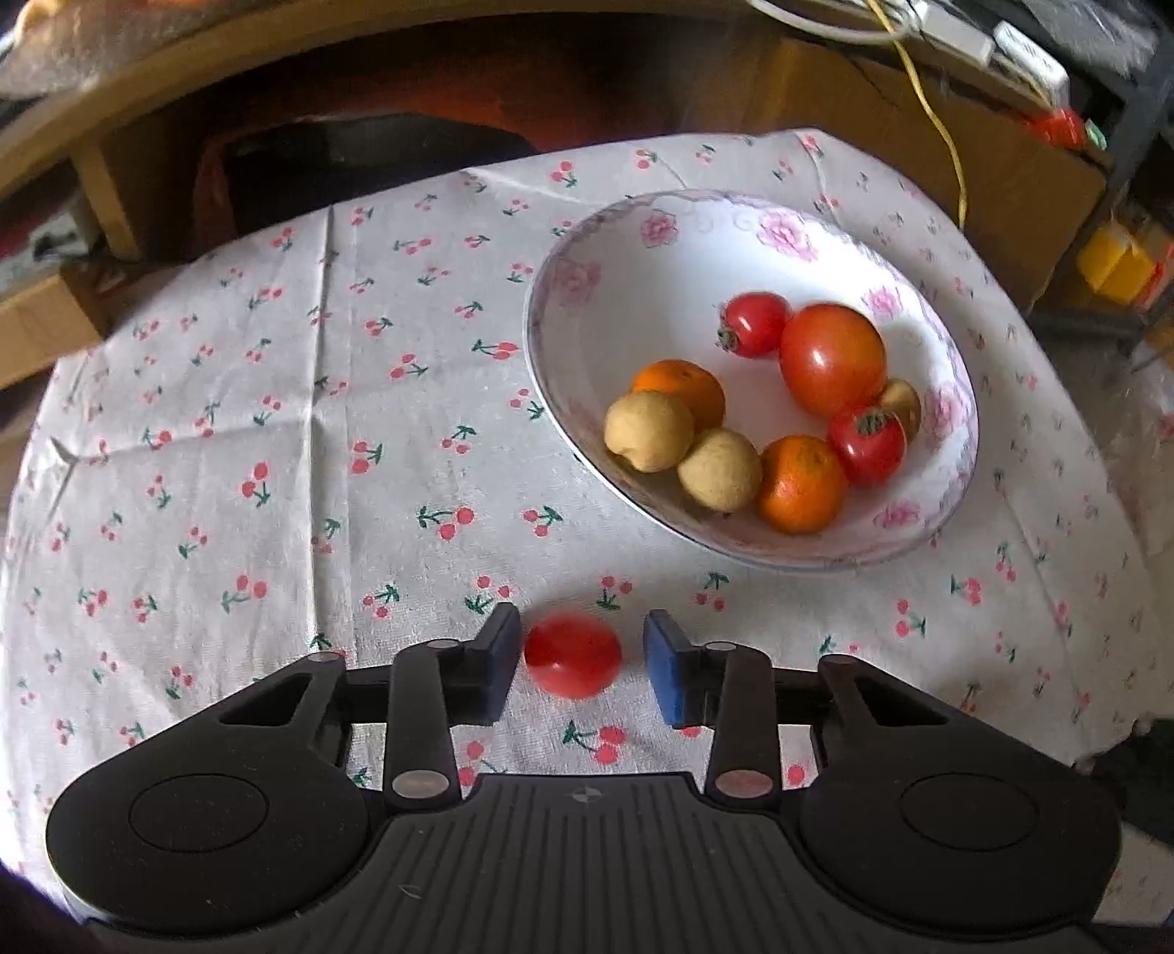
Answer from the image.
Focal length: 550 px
gripper aperture needed for the small tan fruit at (646, 425)? I need it in millimeters. My estimate is 27 mm.
What's the camera's distance to the small tan fruit at (646, 425)? I need it in millimeters. Estimated at 157 mm.
which one is more distant the white flowered plate or the large tomato at (829, 349) The white flowered plate is the more distant one.
